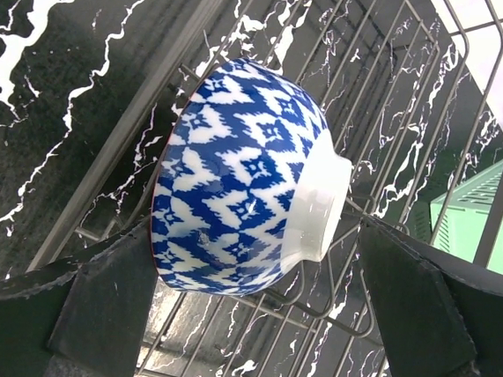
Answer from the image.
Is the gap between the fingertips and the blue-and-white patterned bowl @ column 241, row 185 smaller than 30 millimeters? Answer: No.
